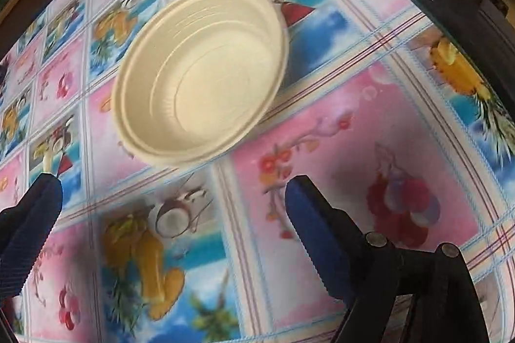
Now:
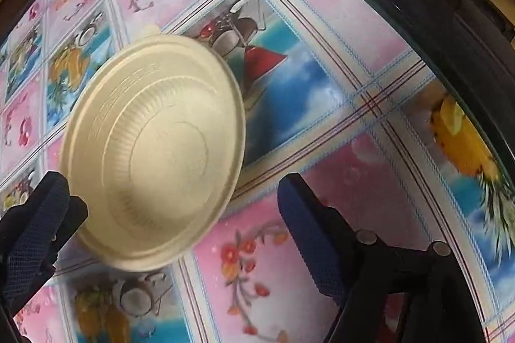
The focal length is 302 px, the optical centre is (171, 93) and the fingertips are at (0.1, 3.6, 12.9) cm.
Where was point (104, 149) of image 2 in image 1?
[154, 84]
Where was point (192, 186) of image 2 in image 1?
[235, 104]
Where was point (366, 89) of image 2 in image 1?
[378, 30]
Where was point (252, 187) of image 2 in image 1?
[288, 105]
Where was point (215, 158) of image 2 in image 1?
[257, 80]
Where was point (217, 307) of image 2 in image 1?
[255, 215]
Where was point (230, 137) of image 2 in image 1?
[272, 62]
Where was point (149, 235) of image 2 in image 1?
[194, 145]
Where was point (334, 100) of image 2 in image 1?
[354, 39]
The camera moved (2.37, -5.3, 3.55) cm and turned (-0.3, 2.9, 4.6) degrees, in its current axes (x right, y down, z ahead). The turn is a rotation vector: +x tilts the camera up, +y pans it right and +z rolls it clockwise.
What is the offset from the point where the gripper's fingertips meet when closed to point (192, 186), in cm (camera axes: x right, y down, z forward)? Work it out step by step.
Same point in image 1: (235, 104)
Lens distortion: small
Without the rotation = (235, 104) rotated by (0.3, -2.9, -4.6) degrees = (220, 98)
Parallax in y = 98 - 186 = -88 px
Pixels from centre = 98 - 93 = 5 px
Depth = (focal length * move down - pixels from centre * move ahead) / parallax = (302 * (-5.3) - 5 * 3.55) / (-88) = (-1600.6 - 17.75) / (-88) = -1618.35 / (-88) = 18.4 cm
Right of the camera: about 1.3 cm
Down from the camera: about 5.9 cm
Offset = (right, down, depth) - fingertips = (1.3, 5.9, 18.4) - (0.1, 3.6, 12.9) = (1.2, 2.3, 5.5) cm
If I closed now, would that point be between the fingertips? no
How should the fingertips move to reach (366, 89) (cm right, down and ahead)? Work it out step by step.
Same point in image 1: (378, 30)
Lens distortion: too large to triangulate
Depth: about 14.2 cm
Right of the camera: about 10.8 cm
Down from the camera: about -0.2 cm
Offset = (right, down, depth) - fingertips = (10.8, -0.2, 14.2) - (0.1, 3.6, 12.9) = (10.7, -3.8, 1.3) cm
If I closed now, would that point be between the fingertips? no
